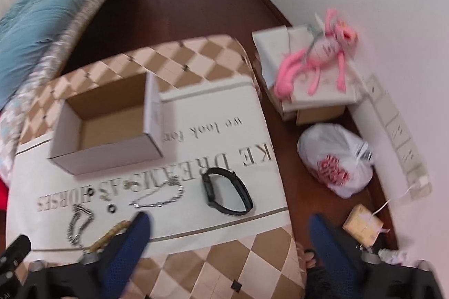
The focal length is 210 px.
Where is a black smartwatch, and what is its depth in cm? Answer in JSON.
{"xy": [215, 171], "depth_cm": 28.3}
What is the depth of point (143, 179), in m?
0.297
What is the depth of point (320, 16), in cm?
76.3
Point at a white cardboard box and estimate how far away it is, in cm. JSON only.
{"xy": [110, 125], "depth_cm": 33.5}
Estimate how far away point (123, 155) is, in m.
0.279
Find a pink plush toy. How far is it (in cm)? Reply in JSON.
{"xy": [339, 35], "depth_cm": 58.8}
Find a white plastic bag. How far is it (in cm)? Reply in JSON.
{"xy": [337, 156], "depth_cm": 61.0}
